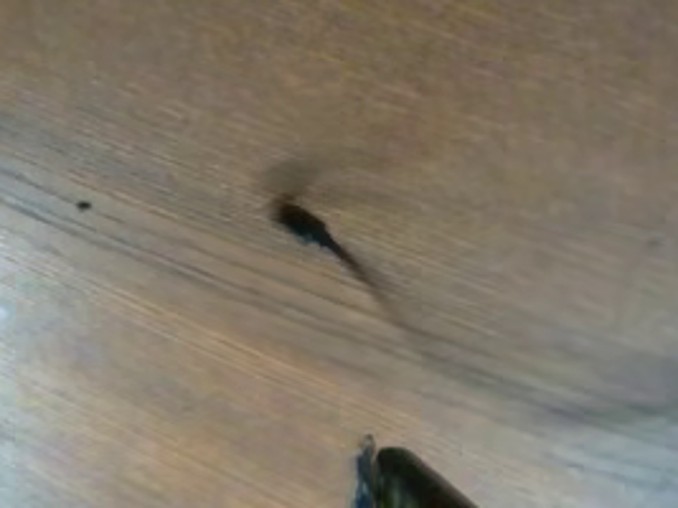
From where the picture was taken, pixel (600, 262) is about 27 centimetres away.
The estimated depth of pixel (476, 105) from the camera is 26 centimetres.
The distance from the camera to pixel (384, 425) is 30 centimetres.
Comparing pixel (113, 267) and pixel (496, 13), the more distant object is pixel (113, 267).
